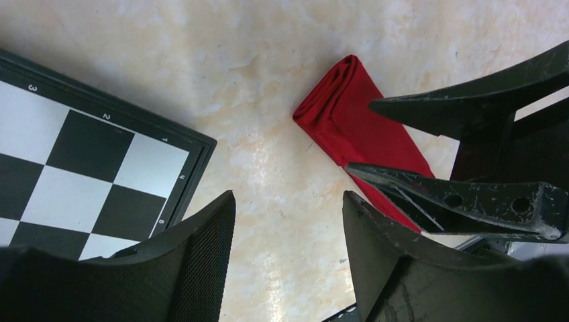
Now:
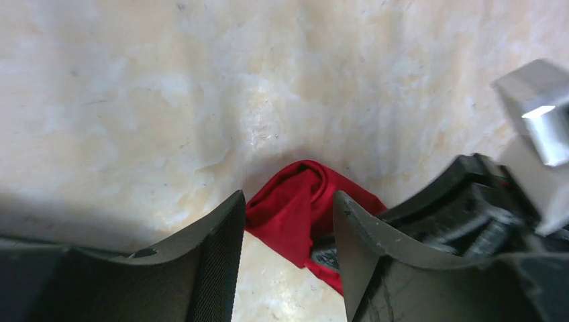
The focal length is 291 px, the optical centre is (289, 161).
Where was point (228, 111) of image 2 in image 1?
[256, 22]
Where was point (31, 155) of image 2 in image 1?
[106, 32]
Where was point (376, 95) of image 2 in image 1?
[375, 29]
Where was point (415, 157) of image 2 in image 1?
[404, 91]
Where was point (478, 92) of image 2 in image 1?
[461, 41]
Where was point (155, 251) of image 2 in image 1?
on the gripper
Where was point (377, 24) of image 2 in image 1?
out of view
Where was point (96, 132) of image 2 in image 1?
[155, 22]
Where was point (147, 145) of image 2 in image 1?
[192, 40]
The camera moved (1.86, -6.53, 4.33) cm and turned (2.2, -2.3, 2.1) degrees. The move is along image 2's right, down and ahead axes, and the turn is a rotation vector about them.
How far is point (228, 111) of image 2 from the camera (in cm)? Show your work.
Same point in image 1: (256, 22)
Lens distortion: small
With the camera's turn undone = (256, 22) rotated by (-2.2, 2.3, -2.1) degrees = (263, 37)
Disparity in y = 37 − 111 = -74 px
Pixels from centre = 37 − 161 = -124 px
Depth = (focal length × move down − pixels from centre × move ahead) ÷ disparity = (291 × (-6.53) − (-124) × 4.33) ÷ (-74) = (-1900.23 − (-536.92)) ÷ (-74) = -1363.31 ÷ (-74) = 18.4 cm
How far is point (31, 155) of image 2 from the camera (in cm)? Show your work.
Same point in image 1: (106, 32)
Lens distortion: small
With the camera's turn undone = (106, 32) rotated by (-2.2, 2.3, -2.1) degrees = (120, 54)
Disparity in y = 54 − 155 = -101 px
Pixels from centre = 54 − 161 = -107 px
Depth = (focal length × move down − pixels from centre × move ahead) ÷ disparity = (291 × (-6.53) − (-107) × 4.33) ÷ (-101) = (-1900.23 − (-463.31)) ÷ (-101) = -1436.92 ÷ (-101) = 14.2 cm
